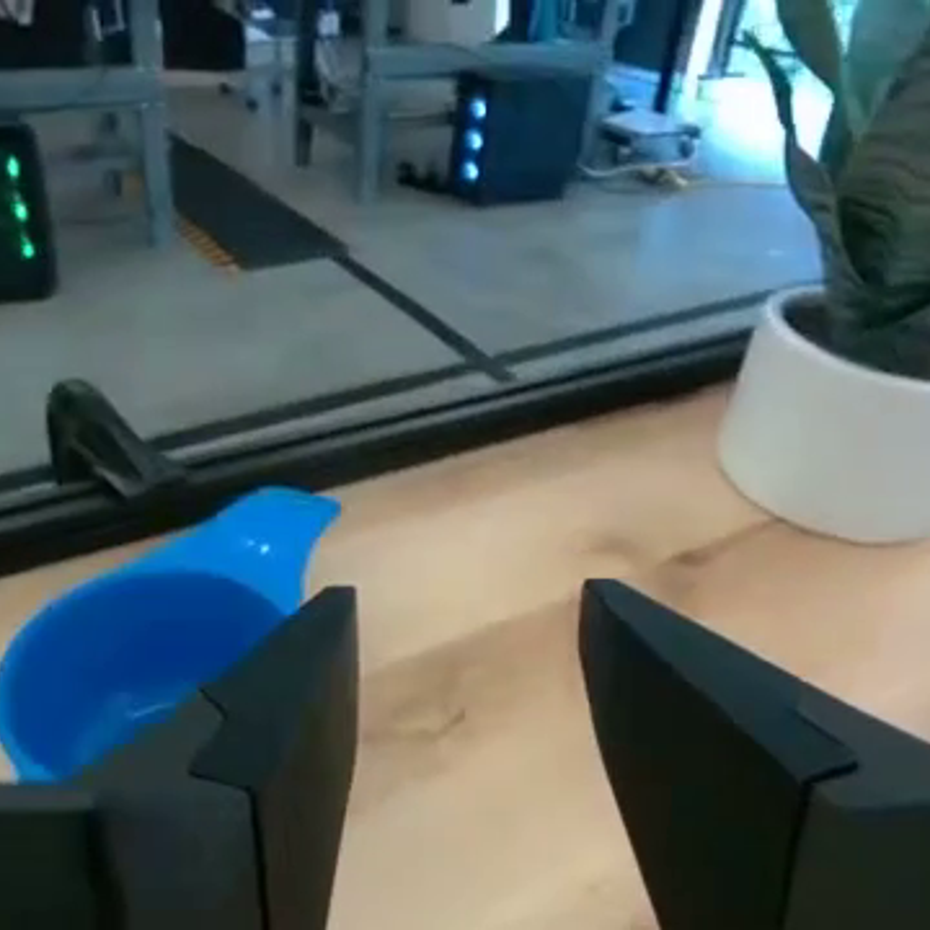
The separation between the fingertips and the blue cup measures 15.8 cm.
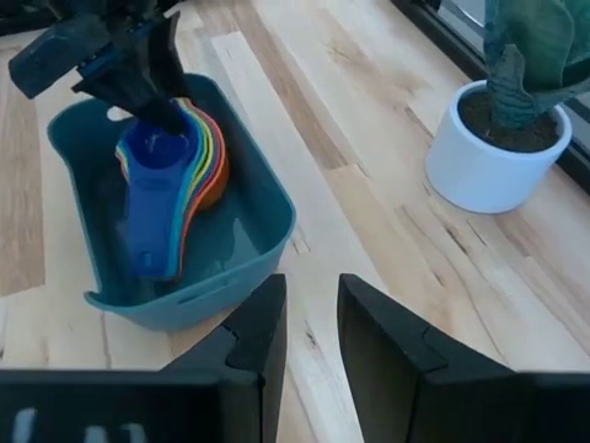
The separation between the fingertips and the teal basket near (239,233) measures 24.9 cm.
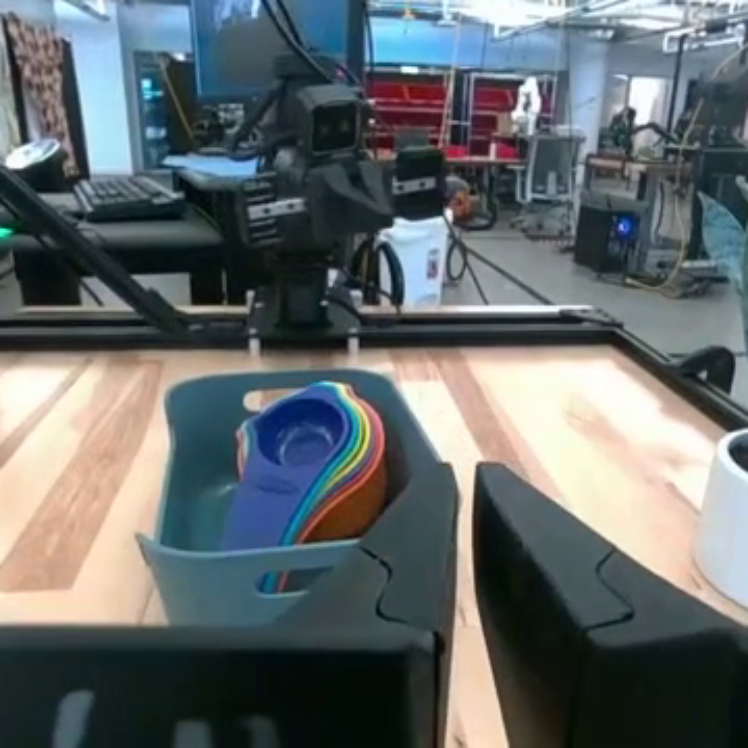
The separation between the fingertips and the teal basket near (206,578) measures 17.7 cm.
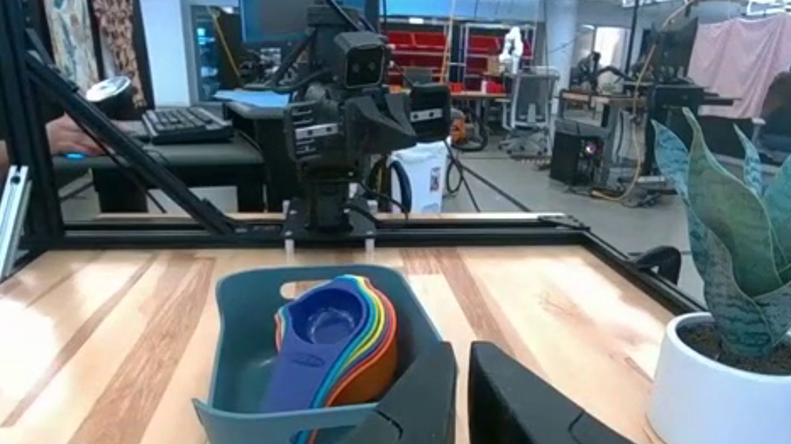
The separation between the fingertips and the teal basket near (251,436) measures 17.7 cm.
